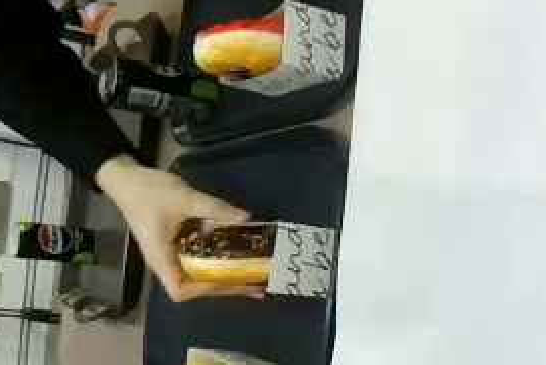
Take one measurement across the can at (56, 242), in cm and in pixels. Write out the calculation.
Real size ≈ 10.7 cm
Edge pixels: (19, 239), (96, 246)
Size in the image = sqrt((96 - 19)^2 + (246 - 239)^2) = 77 px
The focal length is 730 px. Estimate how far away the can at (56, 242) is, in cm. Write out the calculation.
Distance = focal length * real size / size in the image = 730 * 10.7 / 77 = 101.4 cm
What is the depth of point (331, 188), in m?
0.55
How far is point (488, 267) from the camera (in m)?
0.39
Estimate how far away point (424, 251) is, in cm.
42.5
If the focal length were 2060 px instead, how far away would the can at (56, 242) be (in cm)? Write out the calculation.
Distance = focal length * real size / size in the image = 2060 * 10.7 / 77 = 286.3 cm
